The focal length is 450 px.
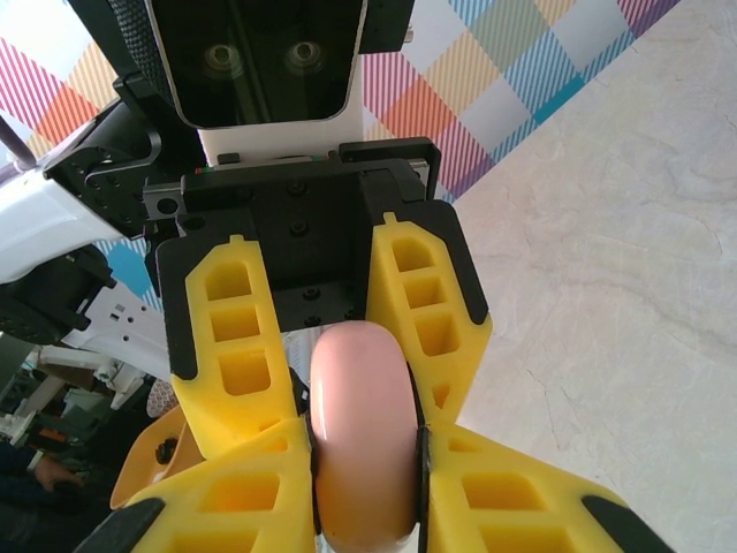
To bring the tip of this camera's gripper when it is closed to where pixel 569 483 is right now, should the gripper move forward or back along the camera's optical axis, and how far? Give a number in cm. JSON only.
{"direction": "back", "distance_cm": 2.8}

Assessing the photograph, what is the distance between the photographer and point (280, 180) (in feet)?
0.44

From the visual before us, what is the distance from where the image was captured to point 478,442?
0.257ft

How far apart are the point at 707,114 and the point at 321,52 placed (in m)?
0.52

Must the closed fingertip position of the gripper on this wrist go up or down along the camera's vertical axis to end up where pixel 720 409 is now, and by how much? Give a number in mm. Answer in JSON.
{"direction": "down", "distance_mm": 57}

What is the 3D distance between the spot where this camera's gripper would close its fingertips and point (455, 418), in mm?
25

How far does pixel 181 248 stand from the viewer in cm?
11.7

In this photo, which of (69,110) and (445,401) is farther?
(69,110)

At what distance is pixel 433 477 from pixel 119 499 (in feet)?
3.33

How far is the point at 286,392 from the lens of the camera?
0.335ft

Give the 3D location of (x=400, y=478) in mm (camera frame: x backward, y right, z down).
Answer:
(-77, 6, 34)

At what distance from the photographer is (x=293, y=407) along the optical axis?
101 mm

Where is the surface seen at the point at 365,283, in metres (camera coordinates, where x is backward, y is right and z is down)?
(-0.149, 0.001, 0.002)

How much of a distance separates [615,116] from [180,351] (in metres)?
0.61

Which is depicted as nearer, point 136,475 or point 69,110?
point 69,110

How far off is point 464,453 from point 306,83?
0.09 meters

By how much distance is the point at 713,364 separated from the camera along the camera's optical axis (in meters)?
0.33

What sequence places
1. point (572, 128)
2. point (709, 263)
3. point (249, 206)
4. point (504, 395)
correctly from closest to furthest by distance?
1. point (249, 206)
2. point (709, 263)
3. point (504, 395)
4. point (572, 128)

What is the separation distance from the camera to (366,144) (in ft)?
0.51

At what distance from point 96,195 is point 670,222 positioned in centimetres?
46.9

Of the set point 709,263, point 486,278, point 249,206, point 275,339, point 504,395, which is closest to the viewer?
point 275,339

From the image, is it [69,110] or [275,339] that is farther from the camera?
[69,110]

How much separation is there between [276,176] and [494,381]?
0.39m

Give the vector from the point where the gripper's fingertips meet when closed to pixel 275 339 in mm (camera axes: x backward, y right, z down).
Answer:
(-14, -22, -21)

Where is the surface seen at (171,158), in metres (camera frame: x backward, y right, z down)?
(-0.220, -0.094, -0.059)

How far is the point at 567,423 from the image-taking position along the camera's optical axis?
1.270ft

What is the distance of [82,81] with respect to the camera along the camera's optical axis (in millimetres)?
600
